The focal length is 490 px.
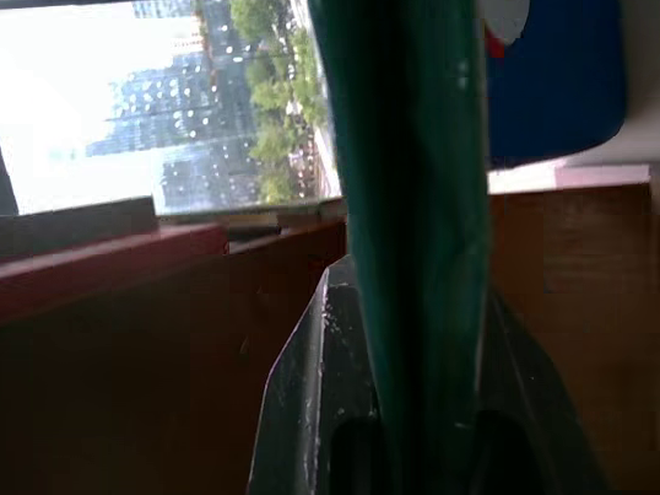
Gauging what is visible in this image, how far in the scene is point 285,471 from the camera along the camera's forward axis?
0.188 ft

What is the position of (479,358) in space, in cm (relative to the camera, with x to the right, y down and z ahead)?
(1.9, 1.4, 6.0)

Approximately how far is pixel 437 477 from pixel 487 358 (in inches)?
0.66

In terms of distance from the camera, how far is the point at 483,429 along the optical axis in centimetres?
6.1

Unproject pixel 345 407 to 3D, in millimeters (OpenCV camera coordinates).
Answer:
(2, 20, 61)

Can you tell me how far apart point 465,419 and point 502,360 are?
0.01m

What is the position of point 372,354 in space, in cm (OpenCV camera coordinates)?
(0.5, 1.3, 6.1)

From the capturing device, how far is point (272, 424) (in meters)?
0.06

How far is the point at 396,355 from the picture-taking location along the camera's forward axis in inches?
2.36

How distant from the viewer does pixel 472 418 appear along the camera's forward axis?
6.0 cm

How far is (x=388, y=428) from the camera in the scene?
0.06 metres

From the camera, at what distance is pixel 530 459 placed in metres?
0.06

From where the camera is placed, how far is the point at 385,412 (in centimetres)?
6.2

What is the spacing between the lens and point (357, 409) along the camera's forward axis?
60mm
